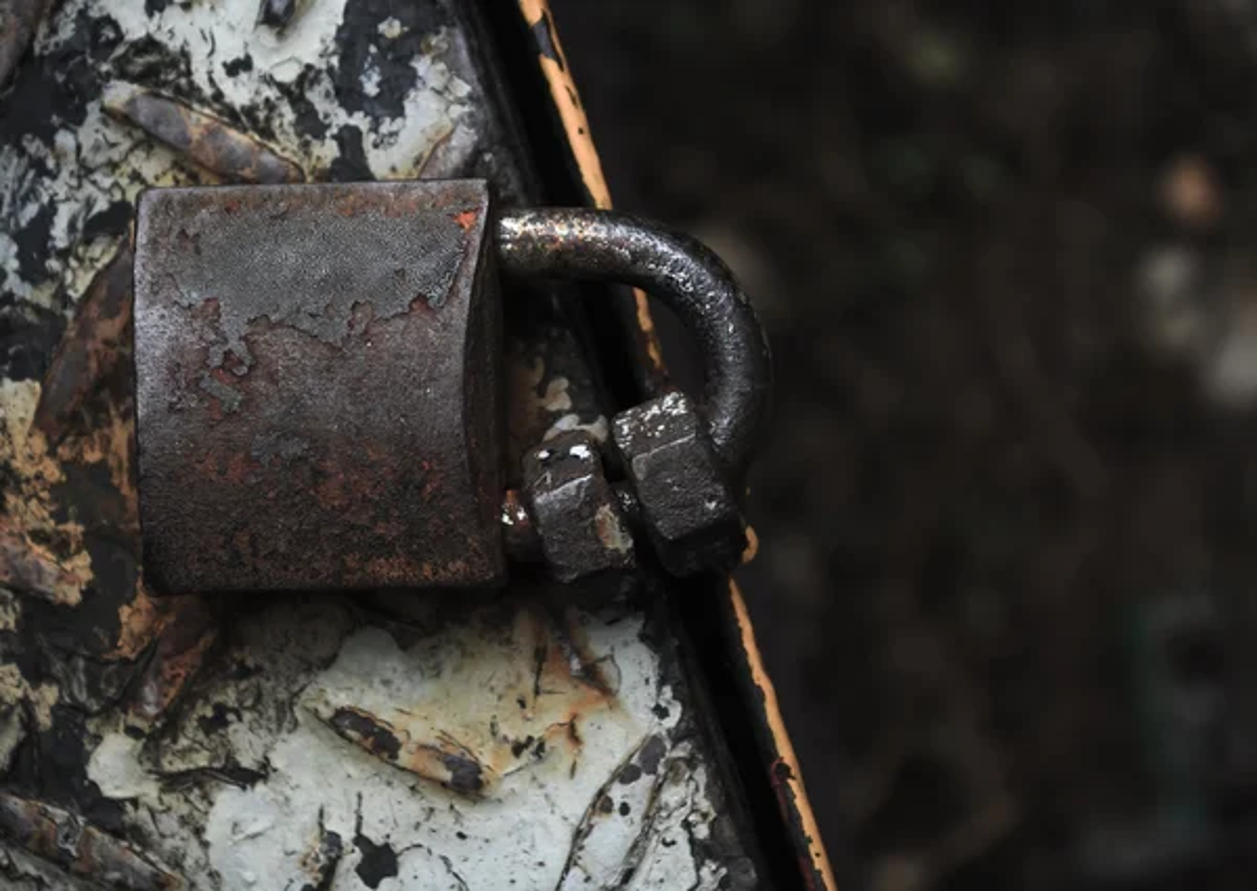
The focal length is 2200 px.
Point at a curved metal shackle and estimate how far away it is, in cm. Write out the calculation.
Pixel: (673, 288)
Edges: (508, 210), (769, 395)
Size in pixels = √((769 - 508)² + (395 - 210)²) = 320 px
Real size ≈ 4.0 cm
Depth = focal length × real size / size in pixels = 2200 × 4.0 / 320 = 27.5 cm
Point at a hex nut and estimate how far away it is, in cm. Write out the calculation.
Pixel: (679, 487)
Edges: (644, 403), (715, 569)
Size in pixels = √((715 - 644)² + (569 - 403)²) = 181 px
Real size ≈ 2.2 cm
Depth = focal length × real size / size in pixels = 2200 × 2.2 / 181 = 26.7 cm
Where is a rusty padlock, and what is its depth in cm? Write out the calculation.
Pixel: (405, 395)
Edges: (141, 370), (757, 420)
Size in pixels = √((757 - 141)² + (420 - 370)²) = 618 px
Real size ≈ 7.6 cm
Depth = focal length × real size / size in pixels = 2200 × 7.6 / 618 = 27.1 cm
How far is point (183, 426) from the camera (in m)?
0.27
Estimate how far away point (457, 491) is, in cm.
27.0
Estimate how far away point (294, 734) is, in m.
0.29
